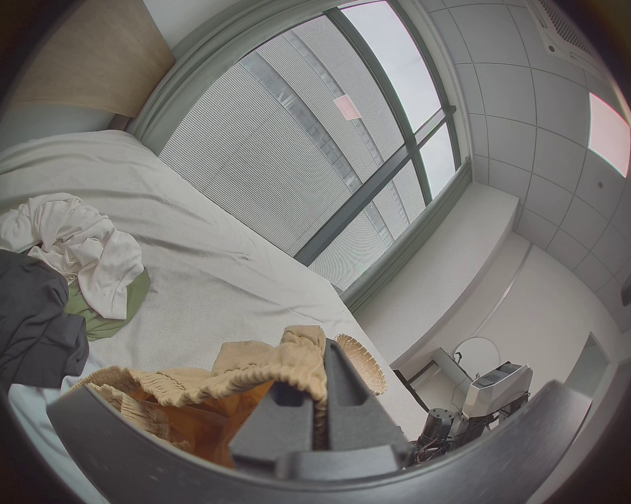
Q1. Length of the straight line joining the spot at pixel column 381, row 129 and the spot at pixel column 455, row 282?
a) 1.02 m b) 1.77 m
A1. b

Q2. Tell me the distance between the spot at pixel column 384, row 345 and the spot at pixel column 397, row 148.
a) 3.17 m b) 2.11 m c) 4.78 m
A2. b

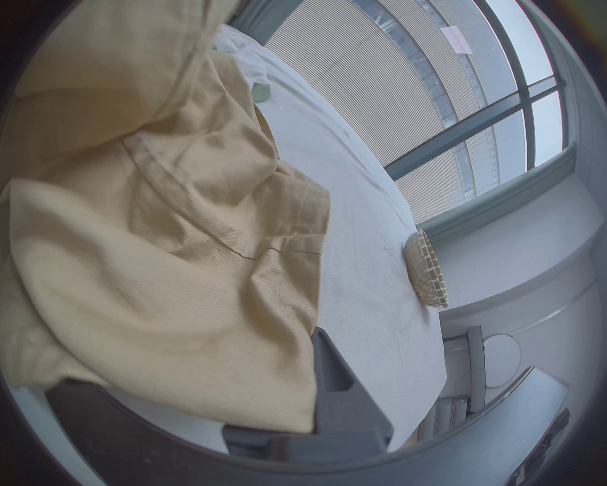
Q3. Length of the straight line joining the spot at pixel column 421, row 328 and the spot at pixel column 351, row 183?
a) 0.24 m b) 0.43 m
A3. b

Q4. Tell me the distance between the spot at pixel column 430, row 219 and the spot at pixel column 356, row 136.
a) 4.35 m b) 8.12 m c) 1.25 m d) 2.33 m
A4. c

